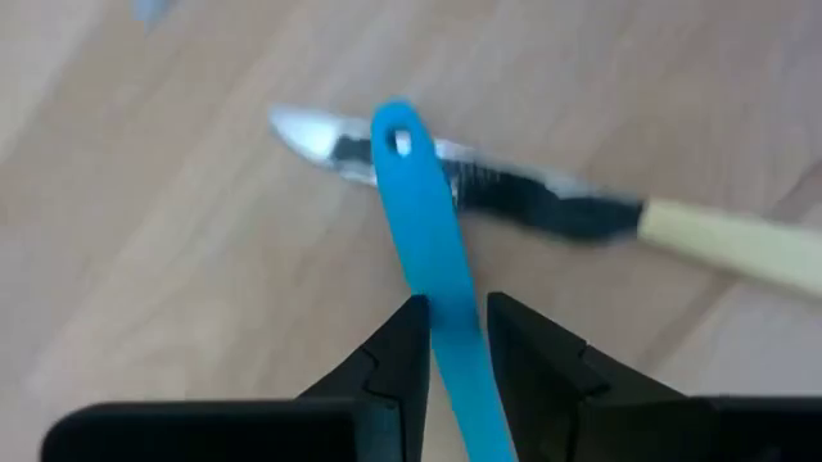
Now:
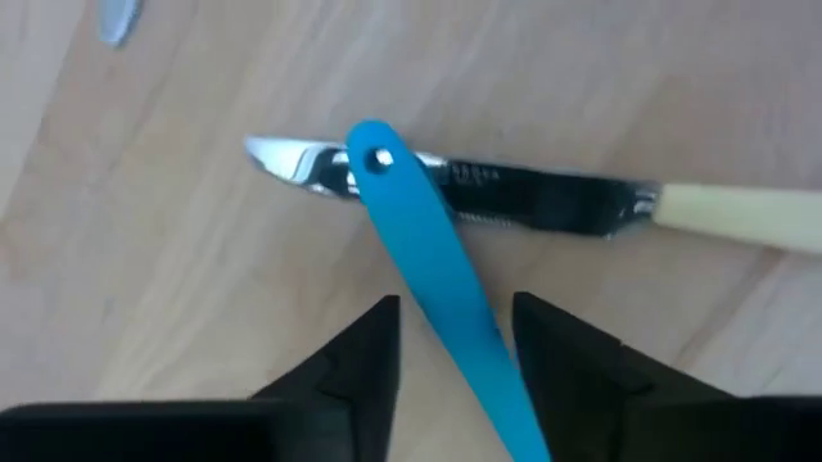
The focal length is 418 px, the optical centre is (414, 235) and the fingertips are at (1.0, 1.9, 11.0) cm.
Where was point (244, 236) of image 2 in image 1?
[235, 205]
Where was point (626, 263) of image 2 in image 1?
[604, 269]
